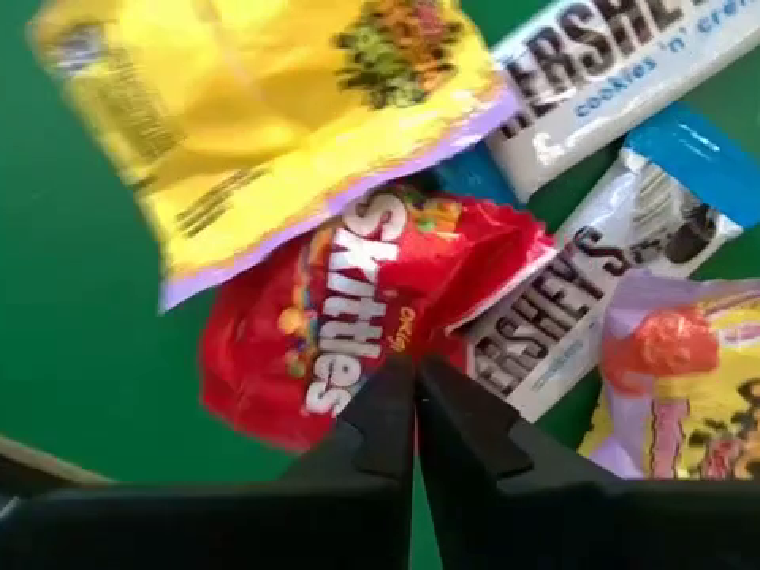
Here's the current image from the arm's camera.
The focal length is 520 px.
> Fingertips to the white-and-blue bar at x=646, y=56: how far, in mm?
75
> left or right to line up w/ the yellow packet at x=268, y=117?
left
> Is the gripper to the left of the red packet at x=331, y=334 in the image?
Nope.
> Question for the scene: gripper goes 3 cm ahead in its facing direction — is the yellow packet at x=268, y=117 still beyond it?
Nope.
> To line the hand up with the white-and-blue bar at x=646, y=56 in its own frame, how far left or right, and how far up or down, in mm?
right: 41 and up: 62
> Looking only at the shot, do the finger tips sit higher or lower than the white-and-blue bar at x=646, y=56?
Lower.
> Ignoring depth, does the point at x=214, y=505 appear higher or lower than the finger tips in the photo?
Lower.
